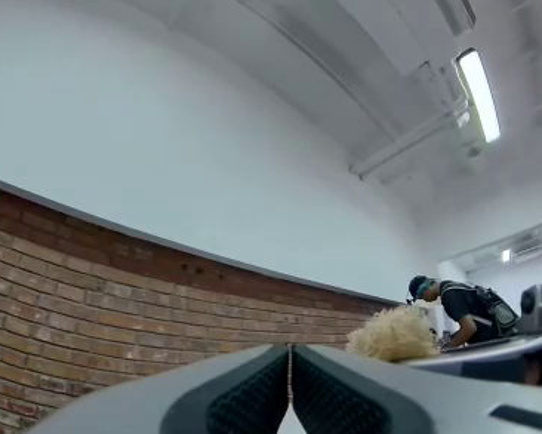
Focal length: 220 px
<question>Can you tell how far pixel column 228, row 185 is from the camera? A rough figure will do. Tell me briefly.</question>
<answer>Close to 4 feet.</answer>
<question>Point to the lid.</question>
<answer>I can't tell, because I don't see any lid.</answer>
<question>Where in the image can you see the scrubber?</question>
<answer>column 394, row 335</answer>
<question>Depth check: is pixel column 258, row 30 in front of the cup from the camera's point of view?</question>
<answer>This photo doesn't show any cup.</answer>
